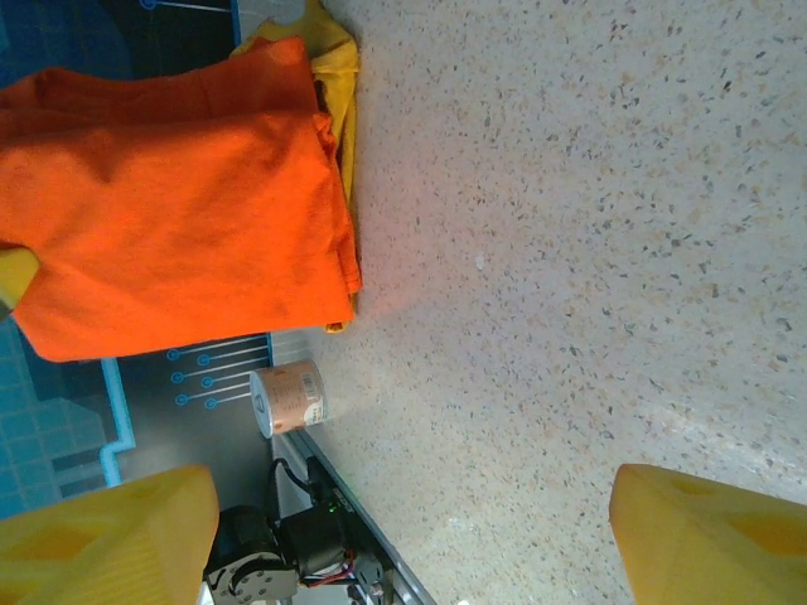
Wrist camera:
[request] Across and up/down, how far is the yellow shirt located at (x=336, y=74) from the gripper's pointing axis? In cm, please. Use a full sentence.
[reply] Aligning the claw with the yellow shirt located at (x=336, y=74) in the gripper's frame takes 5.1 cm left and 6.6 cm up.
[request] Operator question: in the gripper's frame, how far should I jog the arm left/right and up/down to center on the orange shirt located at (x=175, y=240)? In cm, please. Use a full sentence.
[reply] The in-plane displacement from the gripper axis to the orange shirt located at (x=175, y=240) amounts to 16.1 cm left and 3.6 cm down.
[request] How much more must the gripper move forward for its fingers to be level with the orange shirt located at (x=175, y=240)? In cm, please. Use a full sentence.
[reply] The forward offset of the orange shirt located at (x=175, y=240) from the gripper's fingertips along the gripper's pointing direction is 25.7 cm.
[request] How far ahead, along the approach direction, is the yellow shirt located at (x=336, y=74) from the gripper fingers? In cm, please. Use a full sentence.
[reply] The remaining forward travel before the fingers are even with the yellow shirt located at (x=336, y=74) is 30.9 cm.
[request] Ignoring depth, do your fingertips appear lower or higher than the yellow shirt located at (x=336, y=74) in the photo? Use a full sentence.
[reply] In the photo, the fingertips appear lower than the yellow shirt located at (x=336, y=74).
